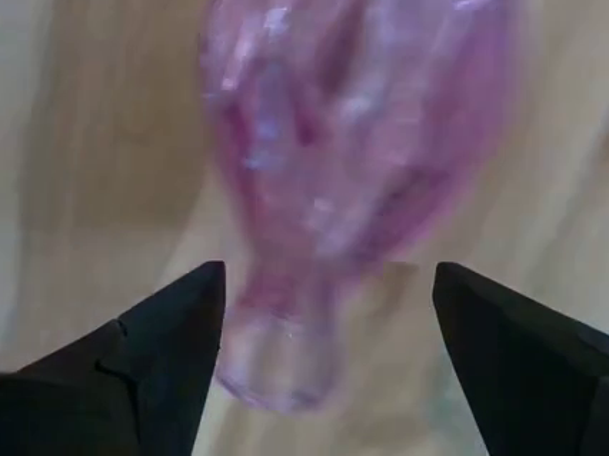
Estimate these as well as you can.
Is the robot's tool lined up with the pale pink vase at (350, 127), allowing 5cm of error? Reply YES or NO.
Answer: YES.
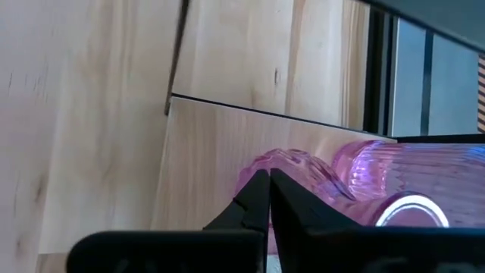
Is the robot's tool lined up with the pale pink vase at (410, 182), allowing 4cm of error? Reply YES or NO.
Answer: NO.
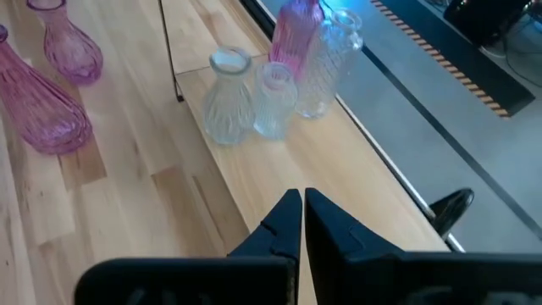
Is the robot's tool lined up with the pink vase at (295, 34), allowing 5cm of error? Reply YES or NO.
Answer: NO.
